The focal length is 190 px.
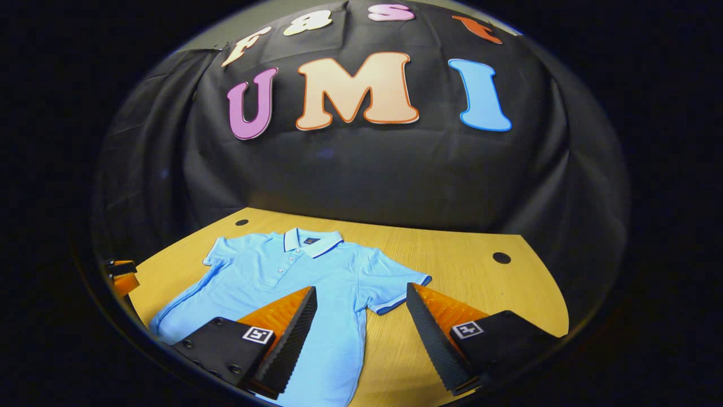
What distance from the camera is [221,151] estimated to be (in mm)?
581

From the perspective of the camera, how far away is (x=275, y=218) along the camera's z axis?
633mm

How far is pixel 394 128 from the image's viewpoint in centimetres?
43.9

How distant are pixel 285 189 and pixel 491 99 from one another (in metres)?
0.760

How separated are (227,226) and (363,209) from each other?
0.531 meters

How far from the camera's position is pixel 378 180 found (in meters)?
0.514

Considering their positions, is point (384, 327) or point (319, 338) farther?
point (384, 327)

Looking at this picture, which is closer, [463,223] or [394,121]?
[394,121]

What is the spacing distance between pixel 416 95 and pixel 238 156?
0.688m

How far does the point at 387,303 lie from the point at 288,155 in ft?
1.805

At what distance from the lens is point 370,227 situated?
56.3cm

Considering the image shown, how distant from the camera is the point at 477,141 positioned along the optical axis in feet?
1.285

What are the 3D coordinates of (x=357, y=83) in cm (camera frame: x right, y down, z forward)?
(-1.5, -40.9, 40.4)

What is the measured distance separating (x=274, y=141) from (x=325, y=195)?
0.284 metres

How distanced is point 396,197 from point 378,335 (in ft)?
1.355

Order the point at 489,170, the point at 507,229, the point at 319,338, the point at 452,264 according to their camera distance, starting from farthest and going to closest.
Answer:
1. the point at 507,229
2. the point at 489,170
3. the point at 452,264
4. the point at 319,338

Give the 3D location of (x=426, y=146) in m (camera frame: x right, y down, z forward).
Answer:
(0.172, -0.189, 0.440)

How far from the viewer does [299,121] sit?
0.483 meters

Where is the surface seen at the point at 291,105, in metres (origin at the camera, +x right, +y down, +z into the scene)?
(-0.232, -0.380, 0.463)

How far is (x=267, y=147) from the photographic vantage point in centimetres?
54.0

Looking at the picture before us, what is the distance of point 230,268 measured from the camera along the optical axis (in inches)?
12.98

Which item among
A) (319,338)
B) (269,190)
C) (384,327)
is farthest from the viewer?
(269,190)
